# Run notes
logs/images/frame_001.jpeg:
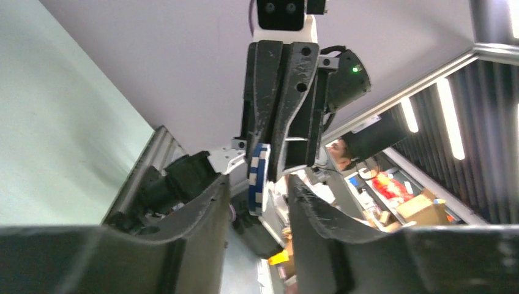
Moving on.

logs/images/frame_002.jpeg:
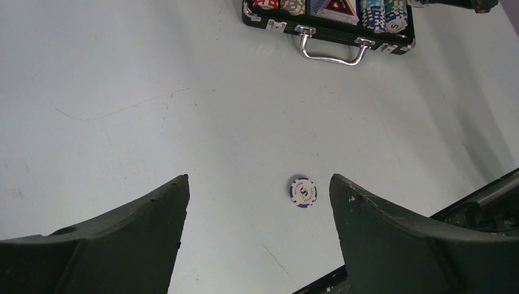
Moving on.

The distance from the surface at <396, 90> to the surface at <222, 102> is 30.6 centimetres.
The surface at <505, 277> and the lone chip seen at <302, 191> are 33.0 centimetres apart.
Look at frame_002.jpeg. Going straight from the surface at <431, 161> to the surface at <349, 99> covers 18.1 centimetres.
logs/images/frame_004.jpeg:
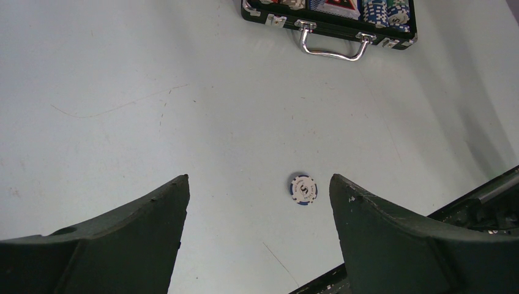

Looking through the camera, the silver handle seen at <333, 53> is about 42.2 centimetres away.
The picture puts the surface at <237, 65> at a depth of 38.6 centimetres.
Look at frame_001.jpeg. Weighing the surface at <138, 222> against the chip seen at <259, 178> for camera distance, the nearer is the chip seen at <259, 178>.
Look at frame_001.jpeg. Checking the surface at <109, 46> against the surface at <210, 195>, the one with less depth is the surface at <210, 195>.
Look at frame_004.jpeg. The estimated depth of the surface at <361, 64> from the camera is 44.3 centimetres.
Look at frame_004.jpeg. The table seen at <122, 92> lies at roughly 33.9 centimetres from the camera.
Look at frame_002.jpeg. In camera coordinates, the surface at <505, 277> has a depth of 4.6 centimetres.
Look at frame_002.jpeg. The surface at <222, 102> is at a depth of 37.6 centimetres.
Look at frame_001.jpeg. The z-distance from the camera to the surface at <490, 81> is 236.0 centimetres.
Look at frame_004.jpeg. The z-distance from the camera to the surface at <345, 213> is 12.1 centimetres.
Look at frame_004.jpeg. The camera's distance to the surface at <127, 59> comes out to 34.9 centimetres.
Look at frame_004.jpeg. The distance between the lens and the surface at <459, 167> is 45.2 centimetres.
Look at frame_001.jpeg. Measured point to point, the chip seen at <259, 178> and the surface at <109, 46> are 69.4 centimetres apart.
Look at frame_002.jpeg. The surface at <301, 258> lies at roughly 35.8 centimetres from the camera.
